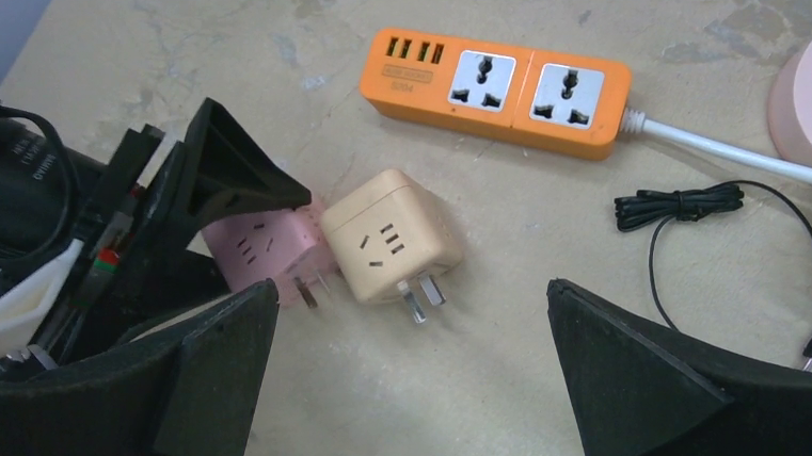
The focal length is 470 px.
In top-left-origin pixel coordinates, is the y of the orange socket strip minus the y of the beige cube adapter positive or negative? Answer: negative
If the image were displayed upside down on a monitor, which of the orange socket strip or the pink plug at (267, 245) would a viewer see further down the screen? Answer: the orange socket strip
Which side edge of the image is the orange socket strip not nearer to than the beige cube adapter, right or left? Answer: left
If a divider were set up midway between the pink plug and the beige cube adapter, which compartment would the beige cube adapter end up in, from the camera's view: right or left? Answer: right
Does nudging the orange socket strip on its left side, as the camera sees it, move it farther or closer, relative to the pink plug? Answer: farther
